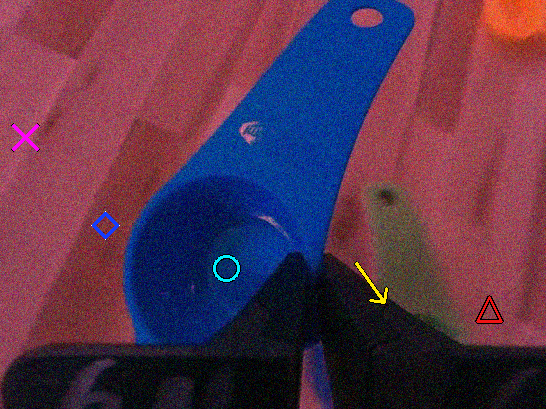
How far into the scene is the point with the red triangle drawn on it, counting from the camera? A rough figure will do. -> 271 mm.
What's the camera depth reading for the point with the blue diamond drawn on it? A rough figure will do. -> 213 mm.
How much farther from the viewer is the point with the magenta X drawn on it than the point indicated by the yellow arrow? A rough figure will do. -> 137 mm.
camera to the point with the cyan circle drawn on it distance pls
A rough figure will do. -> 127 mm.
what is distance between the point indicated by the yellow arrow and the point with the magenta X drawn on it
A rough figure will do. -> 221 mm.
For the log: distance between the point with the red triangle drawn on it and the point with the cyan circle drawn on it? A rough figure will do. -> 236 mm.
